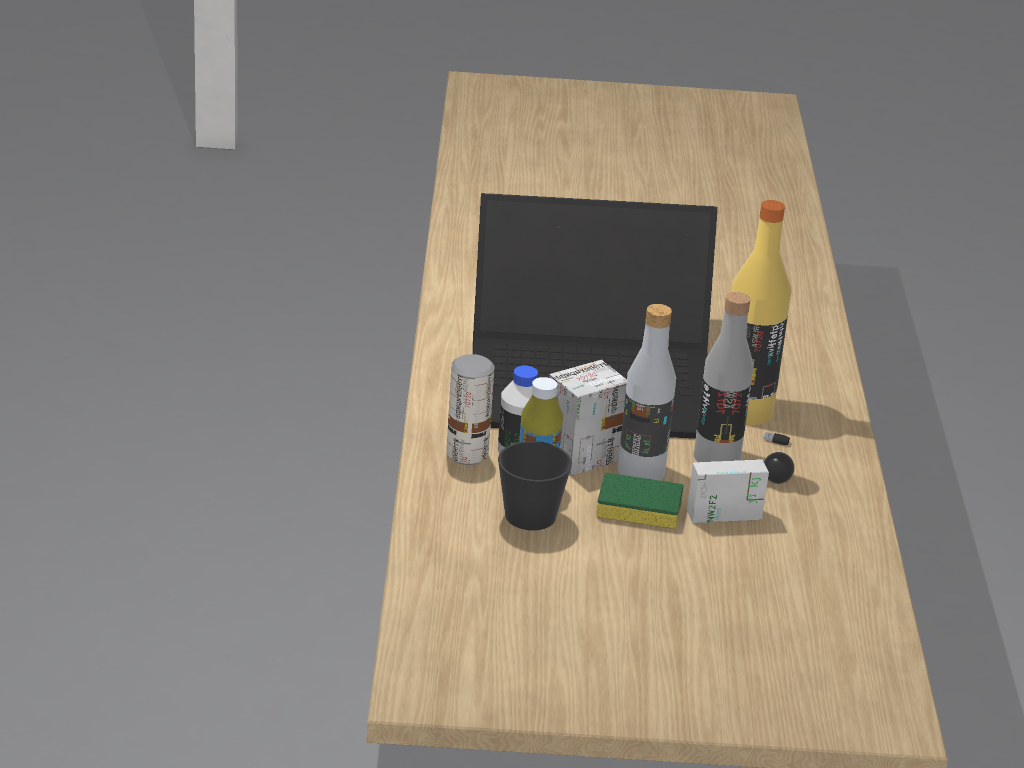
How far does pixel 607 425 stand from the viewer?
8.829ft

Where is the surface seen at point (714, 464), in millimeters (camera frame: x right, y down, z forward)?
(244, 97, 2611)

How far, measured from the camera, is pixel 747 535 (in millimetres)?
2611

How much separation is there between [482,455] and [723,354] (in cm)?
32.5

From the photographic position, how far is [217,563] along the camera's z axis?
11.787 ft

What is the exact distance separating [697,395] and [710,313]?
253 mm

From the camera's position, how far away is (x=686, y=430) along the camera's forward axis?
2787 mm

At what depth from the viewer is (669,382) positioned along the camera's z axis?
2630 mm

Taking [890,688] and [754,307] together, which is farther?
[754,307]

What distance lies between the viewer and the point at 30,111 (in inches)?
200.33

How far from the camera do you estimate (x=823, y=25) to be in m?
5.894

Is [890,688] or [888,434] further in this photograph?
[888,434]

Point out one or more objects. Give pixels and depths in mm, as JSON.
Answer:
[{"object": "bottle", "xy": [649, 401], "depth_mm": 2632}]

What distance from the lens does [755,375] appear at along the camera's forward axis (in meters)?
2.791

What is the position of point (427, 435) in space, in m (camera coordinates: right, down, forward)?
(-0.108, 0.066, 2.759)

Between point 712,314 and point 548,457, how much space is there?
560 mm

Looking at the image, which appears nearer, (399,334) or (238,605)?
(238,605)

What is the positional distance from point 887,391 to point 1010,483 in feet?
1.171
